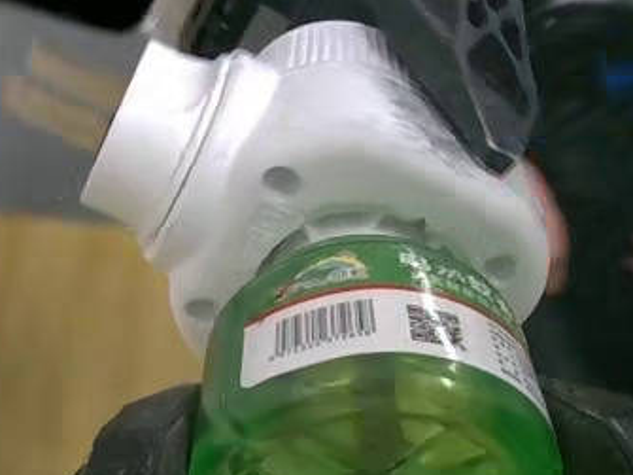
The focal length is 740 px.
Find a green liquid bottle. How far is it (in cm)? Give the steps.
Position in the image: (376, 460)
Opposite edges: (200, 410), (553, 435)
Span in the image = sqrt((553 - 200)**2 + (435 - 410)**2) = 354 px
Real span ~ 3.9 cm
Depth = focal length * real span / span in the image = 740 * 3.9 / 354 = 8.2 cm
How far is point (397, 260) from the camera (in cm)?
9.0
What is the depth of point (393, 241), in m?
0.095
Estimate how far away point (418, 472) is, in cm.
8.2
